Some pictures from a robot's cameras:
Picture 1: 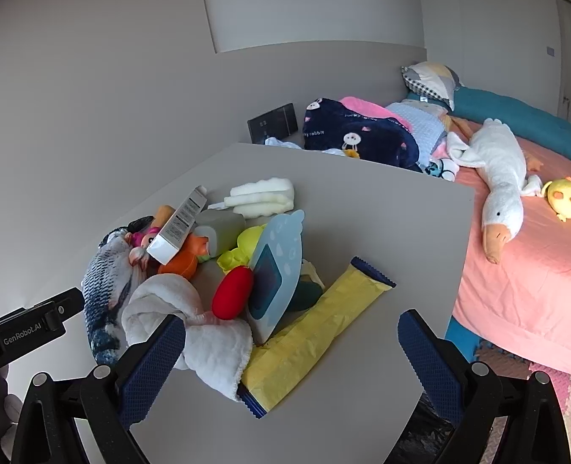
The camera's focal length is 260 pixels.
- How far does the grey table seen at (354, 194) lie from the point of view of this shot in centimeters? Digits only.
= 33.0
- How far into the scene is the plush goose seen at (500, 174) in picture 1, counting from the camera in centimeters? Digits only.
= 64.2
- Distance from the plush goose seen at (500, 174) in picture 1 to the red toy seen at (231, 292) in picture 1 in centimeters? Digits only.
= 92.5
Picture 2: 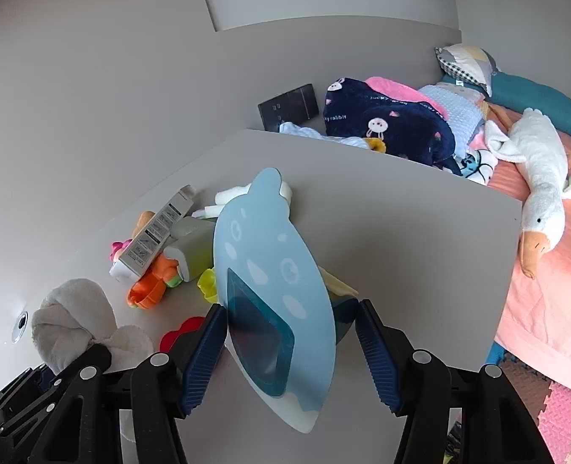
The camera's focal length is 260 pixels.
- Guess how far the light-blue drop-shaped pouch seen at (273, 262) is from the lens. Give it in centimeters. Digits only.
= 8.1
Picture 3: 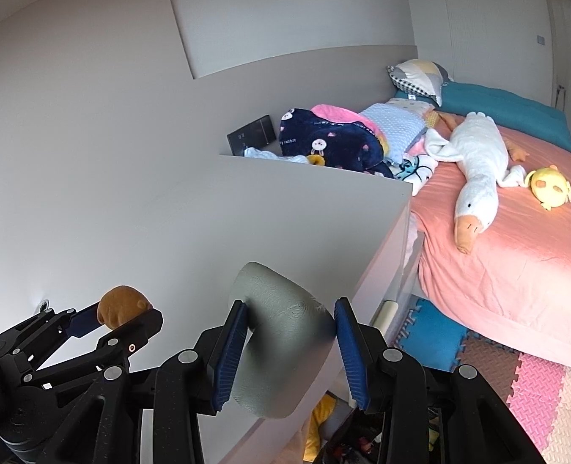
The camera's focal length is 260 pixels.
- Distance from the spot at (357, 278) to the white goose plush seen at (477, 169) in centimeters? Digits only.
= 76.3
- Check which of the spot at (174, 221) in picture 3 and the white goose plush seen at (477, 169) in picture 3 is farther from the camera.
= white goose plush seen at (477, 169) in picture 3
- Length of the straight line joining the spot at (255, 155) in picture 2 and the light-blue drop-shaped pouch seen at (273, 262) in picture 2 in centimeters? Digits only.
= 33.8
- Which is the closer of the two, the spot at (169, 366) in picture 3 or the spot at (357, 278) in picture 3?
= spot at (169, 366) in picture 3
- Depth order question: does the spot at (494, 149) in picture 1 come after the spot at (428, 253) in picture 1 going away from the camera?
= yes
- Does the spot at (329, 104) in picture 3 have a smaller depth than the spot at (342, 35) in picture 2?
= no
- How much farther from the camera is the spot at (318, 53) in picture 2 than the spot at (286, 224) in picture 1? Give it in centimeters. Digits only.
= 35.5
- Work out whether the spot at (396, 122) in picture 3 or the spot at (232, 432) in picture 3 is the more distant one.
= spot at (396, 122) in picture 3
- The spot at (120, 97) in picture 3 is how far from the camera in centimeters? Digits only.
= 40.5
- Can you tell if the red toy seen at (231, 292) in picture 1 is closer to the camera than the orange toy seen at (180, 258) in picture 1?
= yes
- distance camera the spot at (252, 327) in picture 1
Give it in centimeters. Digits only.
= 19.4
